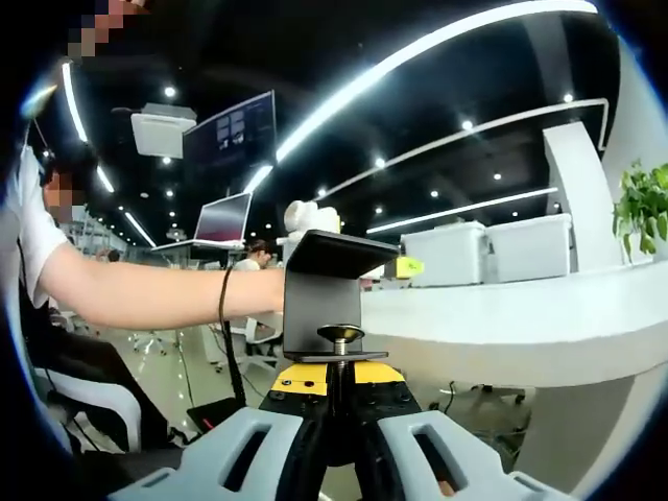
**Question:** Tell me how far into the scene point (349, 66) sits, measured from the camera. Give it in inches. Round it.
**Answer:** 73 inches

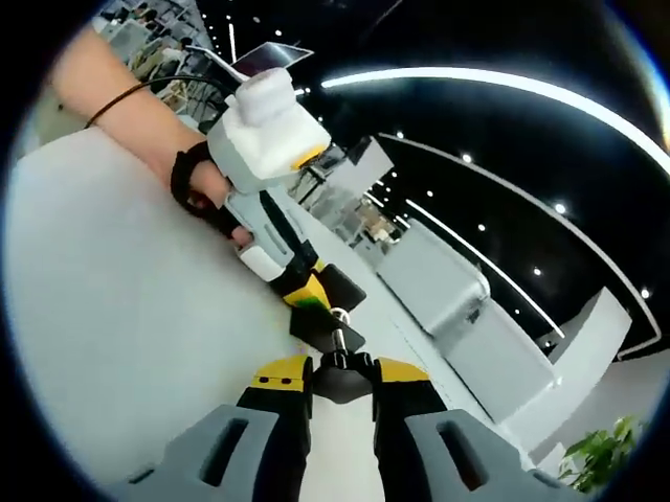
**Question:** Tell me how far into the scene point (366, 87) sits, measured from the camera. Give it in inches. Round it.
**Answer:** 134 inches

